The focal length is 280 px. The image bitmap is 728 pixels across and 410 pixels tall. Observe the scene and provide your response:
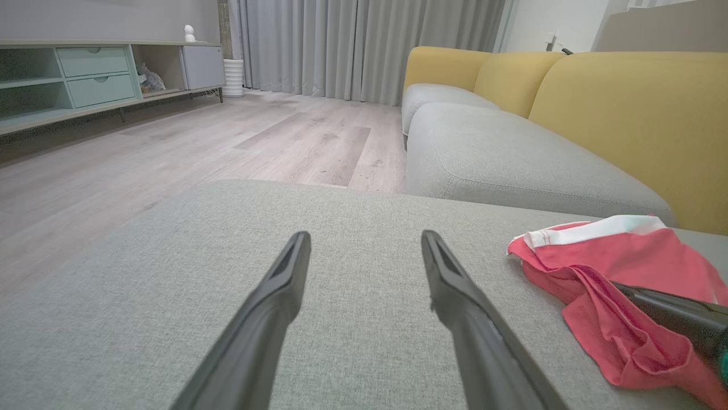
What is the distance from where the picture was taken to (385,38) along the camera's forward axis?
10.225 feet

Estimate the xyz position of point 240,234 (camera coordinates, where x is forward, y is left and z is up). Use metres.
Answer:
(0.283, 0.125, -0.017)

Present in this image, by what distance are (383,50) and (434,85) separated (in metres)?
1.281

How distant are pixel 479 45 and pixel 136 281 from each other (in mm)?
3771

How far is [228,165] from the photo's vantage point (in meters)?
1.344

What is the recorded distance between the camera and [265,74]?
3.399 m

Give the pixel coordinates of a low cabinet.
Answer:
(85,73)

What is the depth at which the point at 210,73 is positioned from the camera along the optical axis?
90.54 inches

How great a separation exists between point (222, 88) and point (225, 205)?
298.2cm

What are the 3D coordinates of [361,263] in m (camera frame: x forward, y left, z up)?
(0.251, 0.002, -0.042)

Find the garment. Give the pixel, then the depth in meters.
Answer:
(613, 257), 0.234 meters

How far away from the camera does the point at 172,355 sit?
0.555 ft

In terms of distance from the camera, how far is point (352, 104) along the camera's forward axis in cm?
318.3

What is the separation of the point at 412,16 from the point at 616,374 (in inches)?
143.97

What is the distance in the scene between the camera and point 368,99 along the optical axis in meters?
3.444

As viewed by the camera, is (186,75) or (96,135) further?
(186,75)

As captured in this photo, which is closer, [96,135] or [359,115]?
[96,135]

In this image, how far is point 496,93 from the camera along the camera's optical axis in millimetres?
1885

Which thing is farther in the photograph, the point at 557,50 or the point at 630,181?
the point at 557,50
